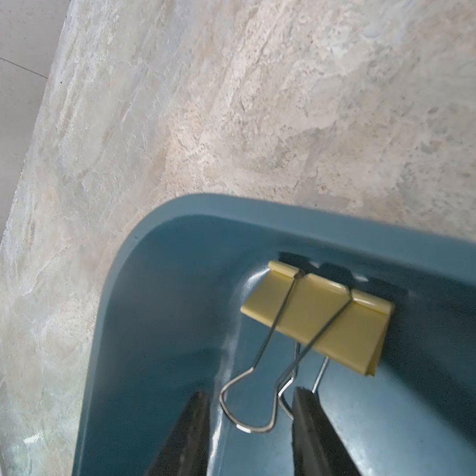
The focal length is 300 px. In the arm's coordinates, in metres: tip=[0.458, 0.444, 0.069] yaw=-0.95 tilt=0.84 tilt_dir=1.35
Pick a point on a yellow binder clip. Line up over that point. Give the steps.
Yellow binder clip: at (322, 323)
Where the gripper would land: (307, 371)
Offset right in the image ≈ 0.013 m
Offset up in the image ≈ 0.021 m
Image right, in the arm's axes = (cos(yaw), sin(yaw)) = (cos(-0.95), sin(-0.95)) = (0.582, -0.813)
Image up, in the arm's axes = (-sin(yaw), cos(yaw)) = (0.813, 0.582)
Move = offset right * image right + offset up * image up = 0.013 * (0.582, -0.813) + 0.021 * (0.813, 0.582) = (0.025, 0.002) m
Goal = tip + move = (0.458, 0.444) + (0.025, 0.002) = (0.483, 0.446) m
Distance to move = sqrt(0.025^2 + 0.002^2) = 0.025 m
Lined up before moving (within 0.02 m)? 0.025 >= 0.02, so no
